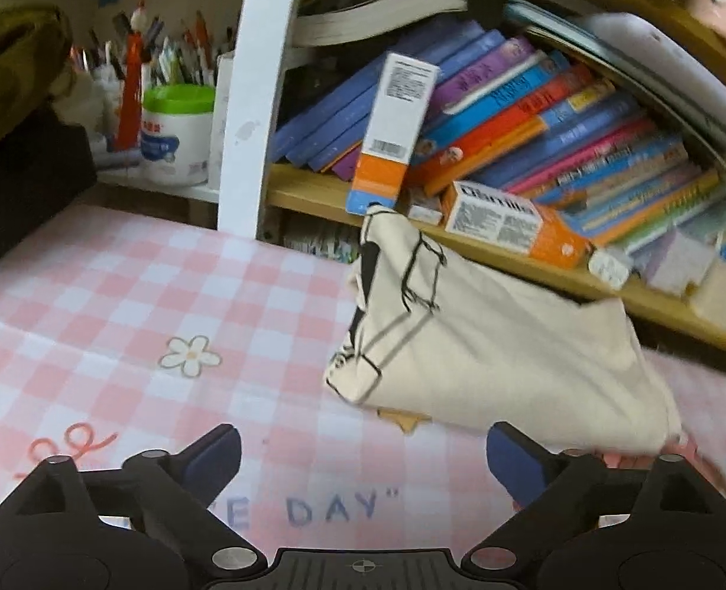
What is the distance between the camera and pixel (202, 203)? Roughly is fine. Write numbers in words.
Forty-four centimetres.
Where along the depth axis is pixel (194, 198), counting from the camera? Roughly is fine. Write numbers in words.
Forty-four centimetres.
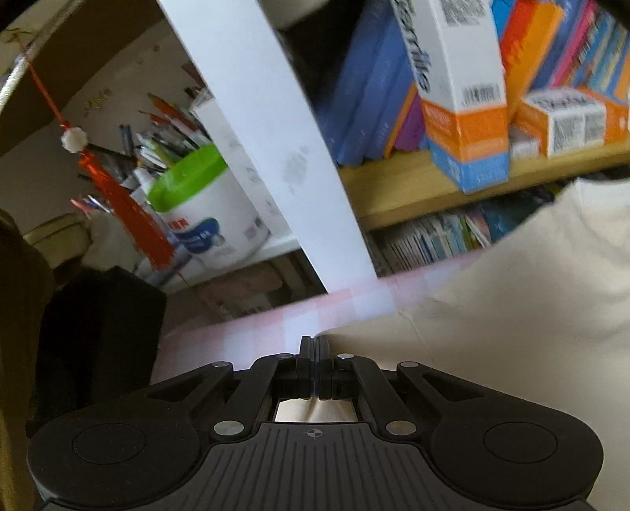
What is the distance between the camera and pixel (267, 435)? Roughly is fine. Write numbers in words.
Six centimetres.
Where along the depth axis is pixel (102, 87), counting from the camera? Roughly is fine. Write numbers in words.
Thirty-one centimetres.
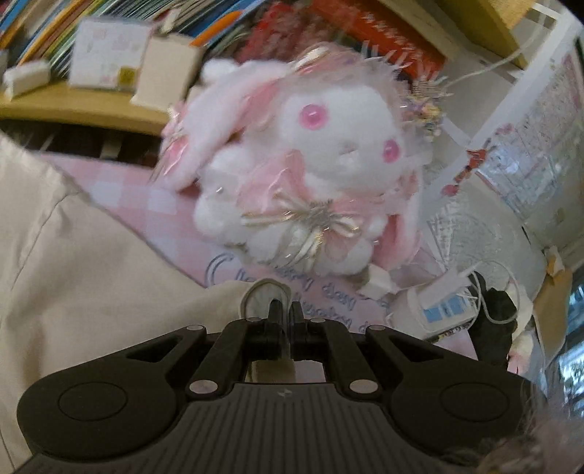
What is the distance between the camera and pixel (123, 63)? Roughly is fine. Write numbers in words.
Twenty-one centimetres.
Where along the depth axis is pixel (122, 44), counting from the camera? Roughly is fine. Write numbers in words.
Nineteen centimetres.
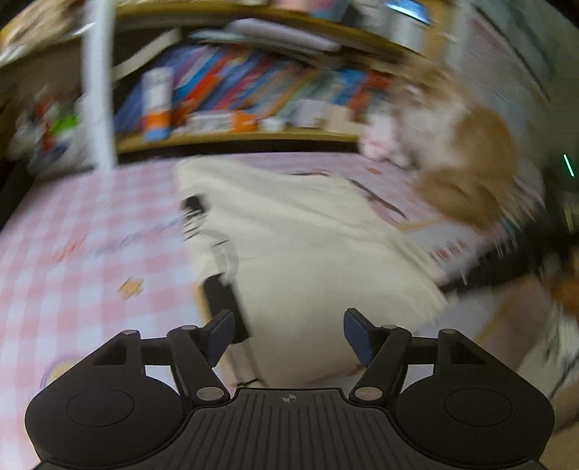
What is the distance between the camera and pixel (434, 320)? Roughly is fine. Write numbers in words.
Twenty-four centimetres.
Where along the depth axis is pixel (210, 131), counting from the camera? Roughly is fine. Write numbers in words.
Fifty centimetres.
